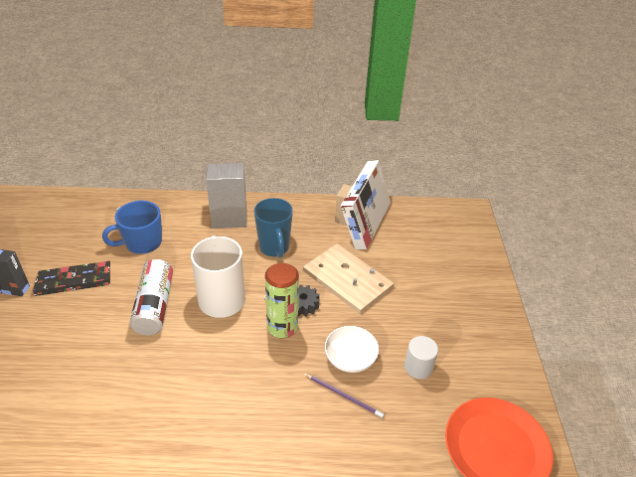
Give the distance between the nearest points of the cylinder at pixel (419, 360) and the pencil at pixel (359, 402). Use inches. 3.4 inches
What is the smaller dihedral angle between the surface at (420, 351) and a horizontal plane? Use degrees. 1 deg
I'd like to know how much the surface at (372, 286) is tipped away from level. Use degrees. 0 deg
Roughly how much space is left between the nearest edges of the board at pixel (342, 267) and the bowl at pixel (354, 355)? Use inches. 2.1 inches
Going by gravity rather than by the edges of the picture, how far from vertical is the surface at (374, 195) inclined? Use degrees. 21 deg
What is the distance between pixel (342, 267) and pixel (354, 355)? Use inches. 7.9 inches
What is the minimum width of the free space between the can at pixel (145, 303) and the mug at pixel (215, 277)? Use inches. 1.9 inches
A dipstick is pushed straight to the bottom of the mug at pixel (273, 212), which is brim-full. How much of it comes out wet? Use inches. 3.5 inches
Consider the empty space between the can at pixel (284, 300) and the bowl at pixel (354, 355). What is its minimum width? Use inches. 2.3 inches
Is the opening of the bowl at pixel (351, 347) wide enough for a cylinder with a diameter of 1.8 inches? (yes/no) Yes
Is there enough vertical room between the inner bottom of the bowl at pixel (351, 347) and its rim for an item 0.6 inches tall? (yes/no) Yes
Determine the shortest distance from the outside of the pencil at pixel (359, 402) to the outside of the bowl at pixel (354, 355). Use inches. 1.1 inches
